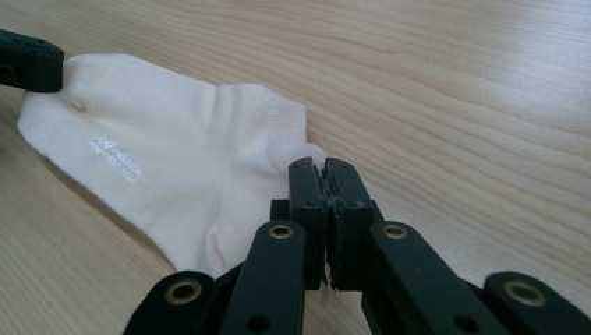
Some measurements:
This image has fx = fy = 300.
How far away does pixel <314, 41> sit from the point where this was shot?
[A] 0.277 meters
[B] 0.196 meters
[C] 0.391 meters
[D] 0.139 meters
B
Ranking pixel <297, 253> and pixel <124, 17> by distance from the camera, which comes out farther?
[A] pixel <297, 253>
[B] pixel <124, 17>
B
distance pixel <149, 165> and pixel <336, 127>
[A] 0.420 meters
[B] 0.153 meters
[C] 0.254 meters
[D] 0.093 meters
D
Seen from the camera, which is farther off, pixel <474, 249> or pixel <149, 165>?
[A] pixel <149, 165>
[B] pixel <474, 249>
A
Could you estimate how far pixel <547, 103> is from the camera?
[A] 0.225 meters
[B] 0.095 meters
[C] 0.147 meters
C
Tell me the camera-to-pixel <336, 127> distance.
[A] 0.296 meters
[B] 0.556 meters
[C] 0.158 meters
C
